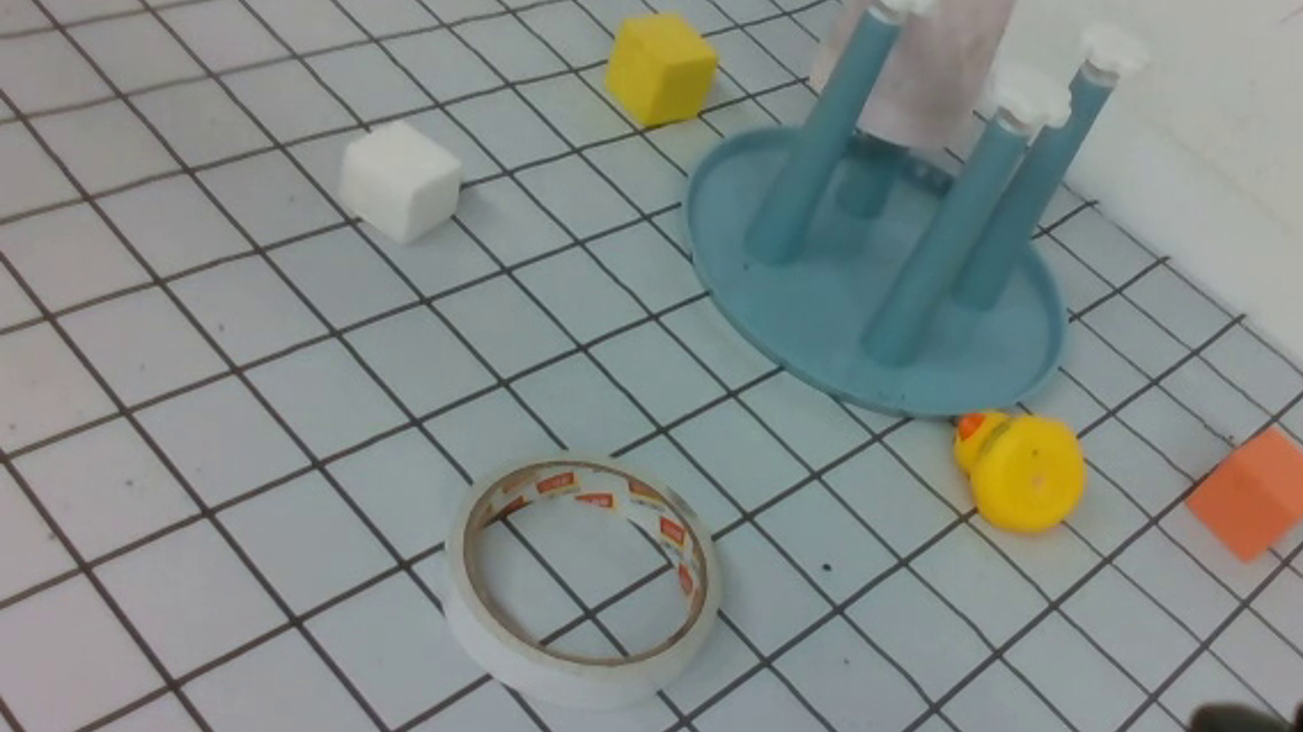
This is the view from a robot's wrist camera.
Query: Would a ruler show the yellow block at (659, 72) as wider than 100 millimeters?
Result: No
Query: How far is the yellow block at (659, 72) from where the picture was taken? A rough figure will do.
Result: 65 centimeters
